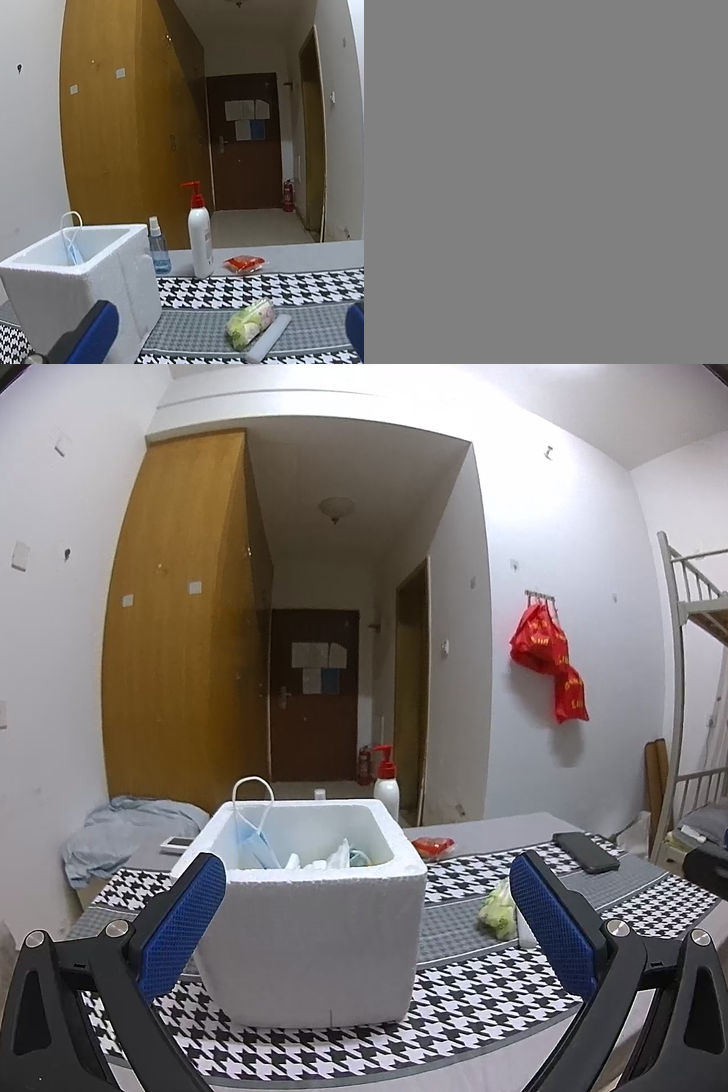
Prompt: Which is nearer in depth, the white strip at (269, 336) or the pump bottle at (199, 240)?
Response: The white strip

Prompt: Check if the green soft packet at (248, 319) is closer to camera than the red packet at (244, 262). Write 1 for yes and 0 for no.
Response: 1

Prompt: Do you think the point at (124, 107) or the small spray bottle at (158, 248) is closer to the camera?
Response: The small spray bottle at (158, 248)

Prompt: At what distance from the camera does the point at (353, 289) appear? Round it.
Response: 40 cm

Prompt: Tell me which of the point at (14, 134) and the point at (177, 25) sits nearer to the lens.
Response: The point at (14, 134)

